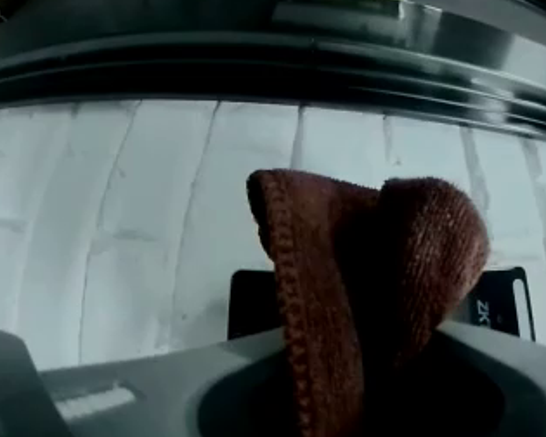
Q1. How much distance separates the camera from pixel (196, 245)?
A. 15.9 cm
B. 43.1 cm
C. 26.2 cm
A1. A.

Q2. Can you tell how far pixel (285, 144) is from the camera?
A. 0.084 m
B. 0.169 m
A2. B.

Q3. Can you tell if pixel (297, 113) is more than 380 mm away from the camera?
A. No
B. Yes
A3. A.

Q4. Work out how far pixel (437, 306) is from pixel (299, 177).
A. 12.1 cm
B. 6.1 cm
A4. B.

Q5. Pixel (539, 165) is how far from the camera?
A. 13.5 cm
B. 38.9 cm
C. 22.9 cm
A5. A.

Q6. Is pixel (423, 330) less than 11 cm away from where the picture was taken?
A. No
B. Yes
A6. B.

